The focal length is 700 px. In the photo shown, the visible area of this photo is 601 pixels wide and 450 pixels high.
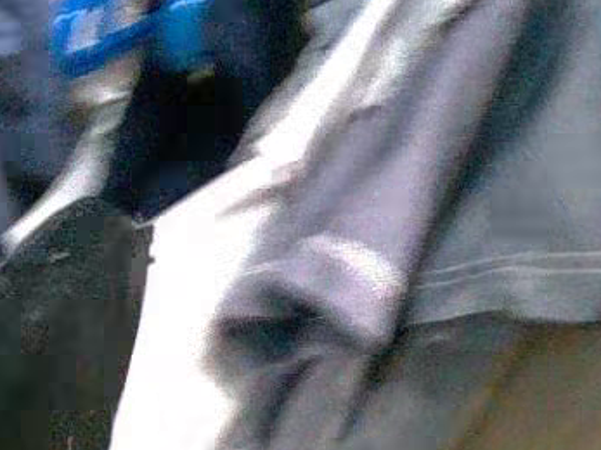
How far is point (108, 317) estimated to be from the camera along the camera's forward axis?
87 mm

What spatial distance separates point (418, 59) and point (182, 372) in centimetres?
13.2

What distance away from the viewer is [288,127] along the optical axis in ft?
0.758

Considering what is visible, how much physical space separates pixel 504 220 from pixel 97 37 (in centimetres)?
16.6

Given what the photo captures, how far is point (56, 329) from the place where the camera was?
7.1 cm

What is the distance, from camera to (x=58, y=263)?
0.257 ft

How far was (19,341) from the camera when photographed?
0.218 feet

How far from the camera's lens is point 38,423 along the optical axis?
68 millimetres

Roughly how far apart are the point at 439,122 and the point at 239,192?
0.226 ft

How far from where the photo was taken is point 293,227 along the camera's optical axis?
233 millimetres

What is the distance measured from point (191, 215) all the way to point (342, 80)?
0.222 feet

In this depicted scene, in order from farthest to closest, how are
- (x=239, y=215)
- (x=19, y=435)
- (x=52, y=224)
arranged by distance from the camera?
(x=239, y=215) > (x=52, y=224) > (x=19, y=435)

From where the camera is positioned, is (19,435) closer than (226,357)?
Yes

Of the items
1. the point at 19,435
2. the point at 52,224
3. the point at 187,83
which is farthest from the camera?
the point at 187,83

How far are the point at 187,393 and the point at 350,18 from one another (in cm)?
14.2

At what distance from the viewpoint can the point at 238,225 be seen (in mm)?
236

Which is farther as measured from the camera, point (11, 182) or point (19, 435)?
point (11, 182)

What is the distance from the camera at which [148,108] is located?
0.286m

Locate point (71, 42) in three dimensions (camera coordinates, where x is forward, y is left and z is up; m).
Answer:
(0.266, 0.086, 0.069)

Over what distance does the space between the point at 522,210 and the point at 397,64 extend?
0.065 metres

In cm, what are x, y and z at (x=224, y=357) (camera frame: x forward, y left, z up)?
(24.4, 2.6, -4.6)

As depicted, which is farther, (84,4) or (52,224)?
(84,4)

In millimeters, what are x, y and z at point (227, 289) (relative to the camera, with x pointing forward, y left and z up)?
(238, 25, -22)
